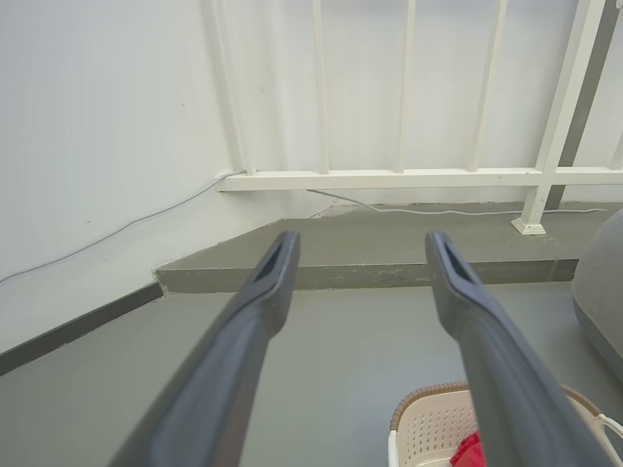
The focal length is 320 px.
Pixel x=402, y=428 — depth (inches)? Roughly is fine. 16
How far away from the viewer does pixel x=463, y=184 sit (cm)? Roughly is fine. 77
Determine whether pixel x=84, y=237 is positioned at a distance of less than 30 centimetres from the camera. No
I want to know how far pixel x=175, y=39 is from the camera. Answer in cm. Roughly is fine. 64
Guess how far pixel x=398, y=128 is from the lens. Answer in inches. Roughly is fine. 29
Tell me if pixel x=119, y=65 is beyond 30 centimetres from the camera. Yes
